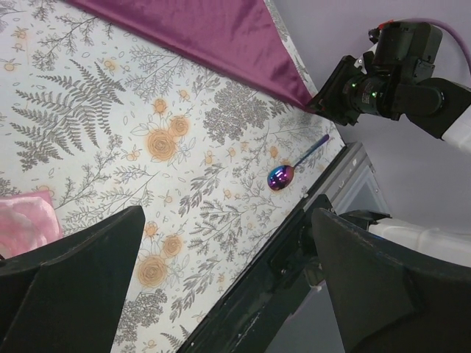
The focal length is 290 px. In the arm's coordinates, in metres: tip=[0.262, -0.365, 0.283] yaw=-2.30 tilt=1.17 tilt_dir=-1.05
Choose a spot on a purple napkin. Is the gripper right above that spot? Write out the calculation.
Purple napkin: at (229, 36)
Going straight down, the gripper lands at: (106, 224)
Error right in the picture ≈ 0.170 m
Error up in the picture ≈ 0.322 m
Picture right, in the arm's axes = (cos(yaw), sin(yaw)) = (cos(-2.30), sin(-2.30)) = (-0.666, -0.746)
Picture up, in the arm's axes = (-sin(yaw), cos(yaw)) = (0.746, -0.666)
Move = error right * picture right + error up * picture up = 0.170 * (-0.666, -0.746) + 0.322 * (0.746, -0.666) = (0.127, -0.341) m
Goal = tip + move = (0.262, -0.365) + (0.127, -0.341) = (0.389, -0.706) m
Distance to move = sqrt(0.127^2 + (-0.341)^2) = 0.364 m
Lined up (within 0.02 m)? 0.364 >= 0.02, so no
